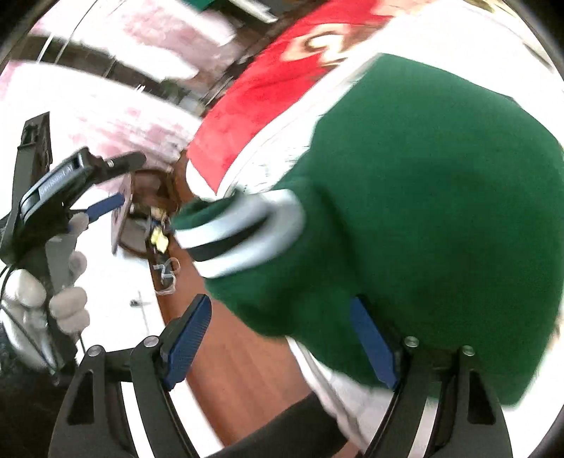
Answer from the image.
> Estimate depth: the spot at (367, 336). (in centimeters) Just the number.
8.1
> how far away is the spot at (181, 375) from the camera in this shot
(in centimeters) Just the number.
6.6
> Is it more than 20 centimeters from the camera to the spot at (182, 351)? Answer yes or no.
no
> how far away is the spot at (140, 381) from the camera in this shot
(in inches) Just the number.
1.8
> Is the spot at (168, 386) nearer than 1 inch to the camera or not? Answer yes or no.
no
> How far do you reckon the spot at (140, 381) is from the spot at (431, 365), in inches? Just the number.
3.8
